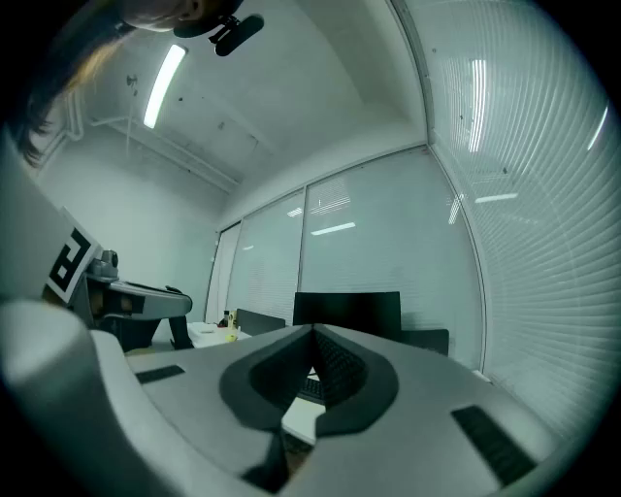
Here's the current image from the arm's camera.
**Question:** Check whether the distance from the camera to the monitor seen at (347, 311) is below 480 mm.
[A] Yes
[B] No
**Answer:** B

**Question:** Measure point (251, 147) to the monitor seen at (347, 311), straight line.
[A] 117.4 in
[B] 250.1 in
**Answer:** A

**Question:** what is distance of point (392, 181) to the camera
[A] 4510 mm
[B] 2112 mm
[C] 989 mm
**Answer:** C

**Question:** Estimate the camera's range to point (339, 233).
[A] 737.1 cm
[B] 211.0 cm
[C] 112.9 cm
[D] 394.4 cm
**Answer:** C

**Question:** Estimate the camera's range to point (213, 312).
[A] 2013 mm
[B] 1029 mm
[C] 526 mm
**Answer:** A

